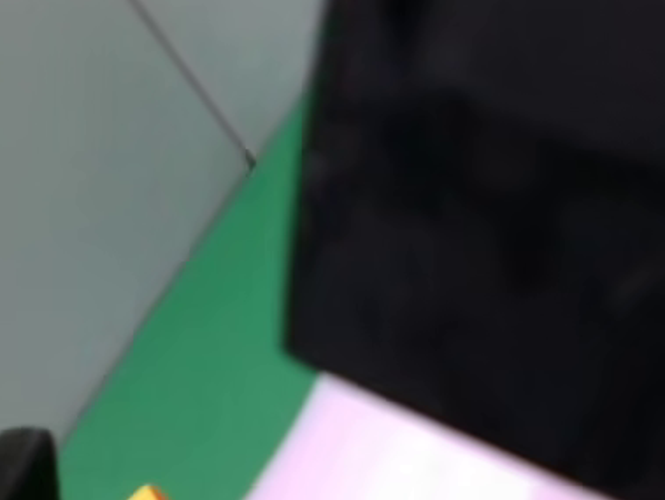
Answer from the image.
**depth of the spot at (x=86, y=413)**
449 millimetres

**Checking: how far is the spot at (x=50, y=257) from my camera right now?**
420 millimetres

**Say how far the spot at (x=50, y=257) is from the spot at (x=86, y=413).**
73 millimetres

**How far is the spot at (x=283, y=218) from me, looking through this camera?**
466 millimetres

